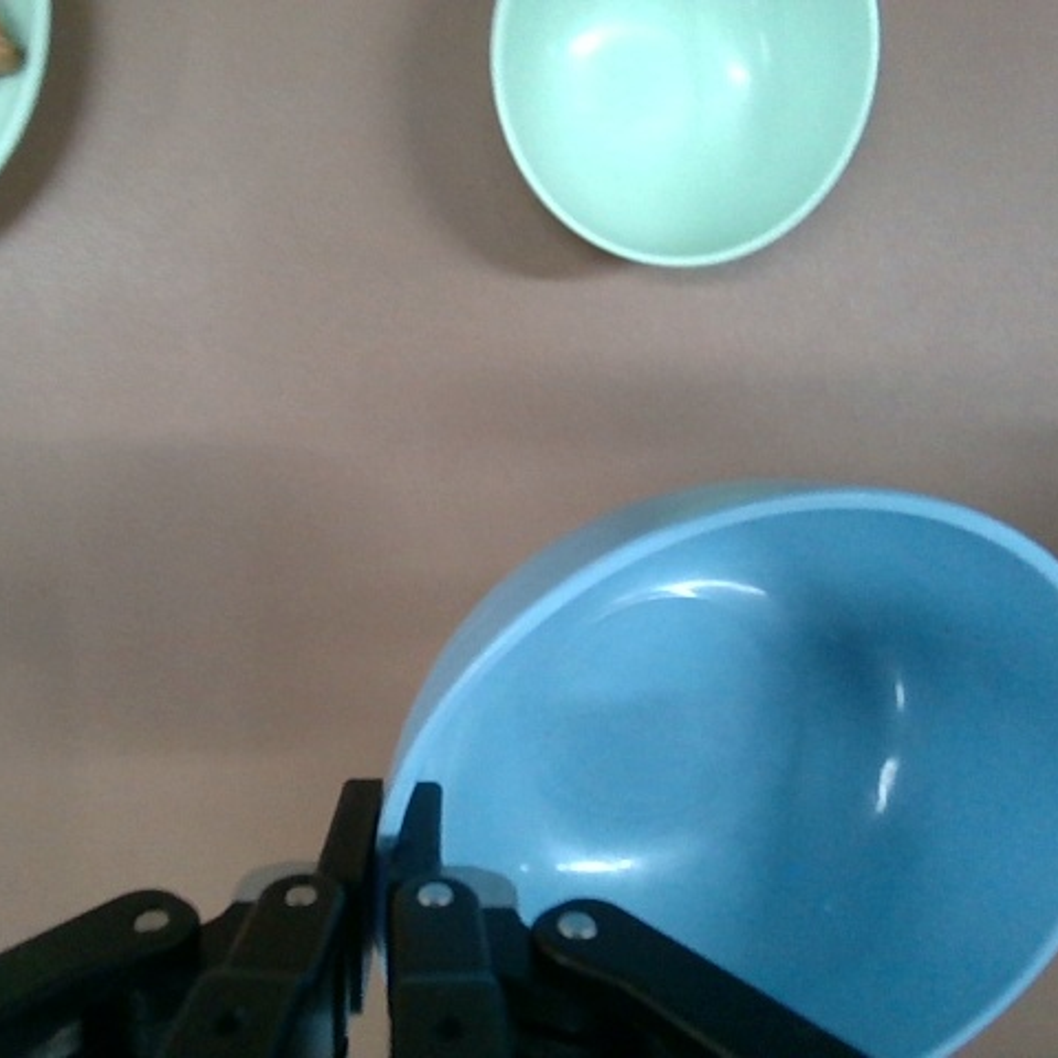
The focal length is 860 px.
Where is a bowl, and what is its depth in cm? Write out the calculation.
Pixel: (679, 131)
Endpoints: (503, 133), (860, 133)
Span in pixels = 860 - 503 = 357 px
Physical span ≈ 12.7 cm
Depth = focal length · physical span / span in pixels = 860 · 12.7 / 357 = 30.6 cm
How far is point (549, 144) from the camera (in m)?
0.323
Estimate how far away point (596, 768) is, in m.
0.189
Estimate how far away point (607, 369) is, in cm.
36.6
